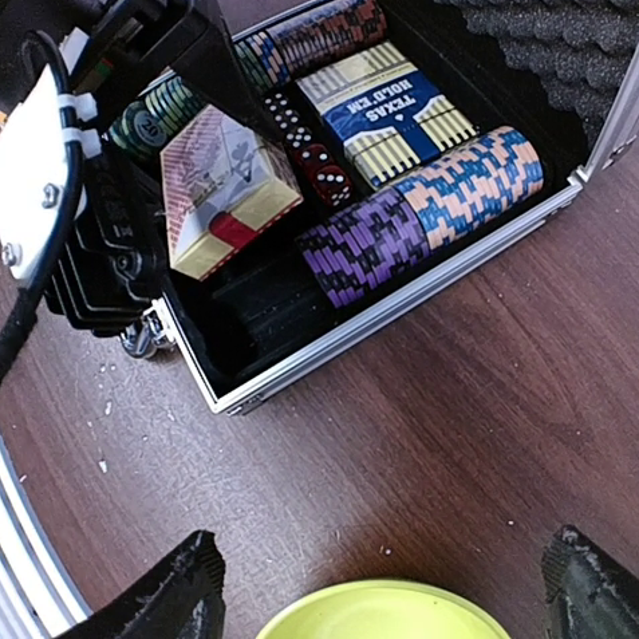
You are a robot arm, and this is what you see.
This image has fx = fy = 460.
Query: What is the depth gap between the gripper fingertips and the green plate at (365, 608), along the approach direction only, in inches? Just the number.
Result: 2.0
